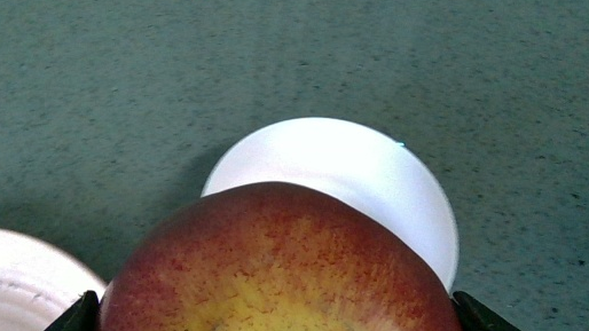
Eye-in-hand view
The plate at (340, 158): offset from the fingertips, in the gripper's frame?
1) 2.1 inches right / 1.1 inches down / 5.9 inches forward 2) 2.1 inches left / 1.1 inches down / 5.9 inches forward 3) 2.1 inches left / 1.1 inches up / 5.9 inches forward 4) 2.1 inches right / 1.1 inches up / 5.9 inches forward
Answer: 1
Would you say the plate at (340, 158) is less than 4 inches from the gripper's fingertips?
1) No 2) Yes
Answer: 1
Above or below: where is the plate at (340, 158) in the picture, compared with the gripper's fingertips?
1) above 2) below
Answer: 1
